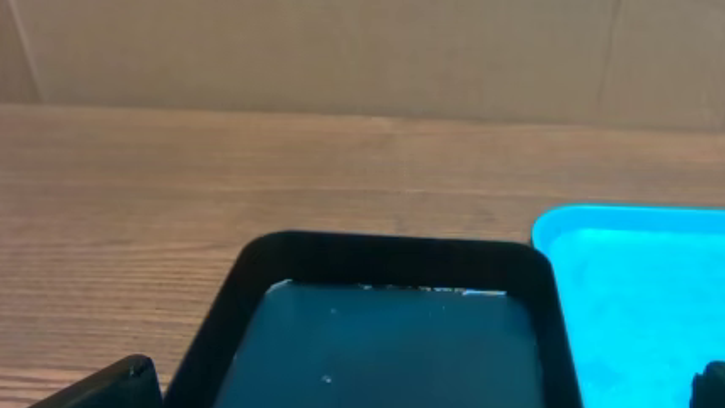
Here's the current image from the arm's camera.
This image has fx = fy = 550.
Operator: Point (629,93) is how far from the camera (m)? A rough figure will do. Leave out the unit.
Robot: 0.57
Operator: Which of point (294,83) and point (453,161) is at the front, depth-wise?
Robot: point (453,161)
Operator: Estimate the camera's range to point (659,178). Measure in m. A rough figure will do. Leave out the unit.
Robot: 0.48
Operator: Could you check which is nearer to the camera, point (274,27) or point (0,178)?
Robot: point (0,178)
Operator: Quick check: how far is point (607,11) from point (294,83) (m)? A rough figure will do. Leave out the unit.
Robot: 0.34
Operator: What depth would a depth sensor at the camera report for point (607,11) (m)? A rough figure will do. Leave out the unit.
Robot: 0.53
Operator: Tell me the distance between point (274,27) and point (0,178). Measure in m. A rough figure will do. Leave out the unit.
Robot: 0.29
